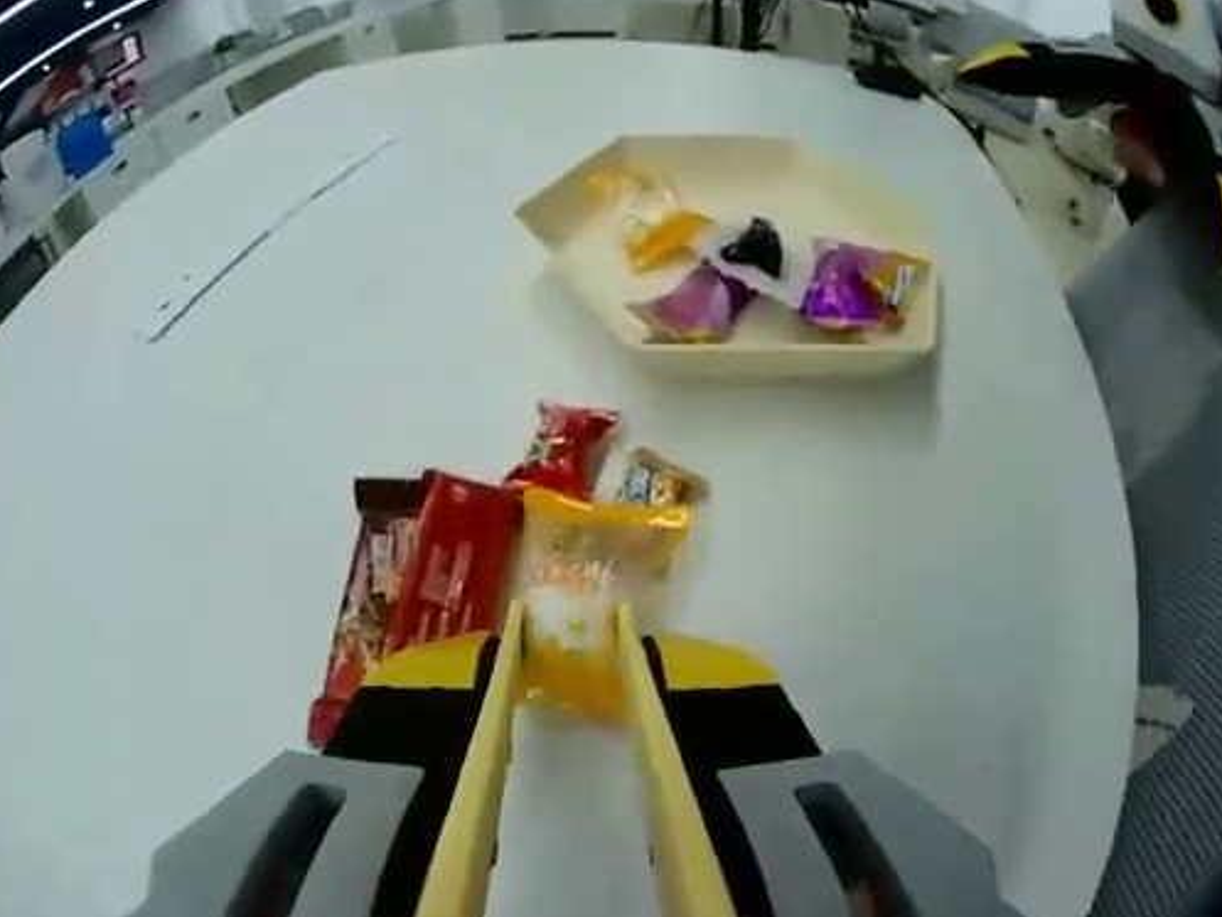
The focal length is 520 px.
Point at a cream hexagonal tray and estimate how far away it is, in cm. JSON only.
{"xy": [733, 178], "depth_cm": 29.2}
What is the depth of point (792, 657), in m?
0.13
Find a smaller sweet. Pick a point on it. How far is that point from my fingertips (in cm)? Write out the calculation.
Where the fingertips would meet: at (552, 616), depth: about 12.4 cm
Smaller sweet: at (564, 458), depth: about 17.4 cm
Forward = object depth - fingertip depth = 17.4 - 12.4 = 5.0 cm
Right of the fingertips: about 0.3 cm
Down from the fingertips: about -3.6 cm
Straight-line distance = sqrt(forward^2 + right^2 + down^2) = sqrt(5.0^2 + 0.3^2 + (-3.6)^2) = 6.2 cm
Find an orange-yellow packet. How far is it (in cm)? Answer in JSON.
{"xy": [591, 556], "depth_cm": 14.8}
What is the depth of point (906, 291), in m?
0.20
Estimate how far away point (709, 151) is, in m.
0.29
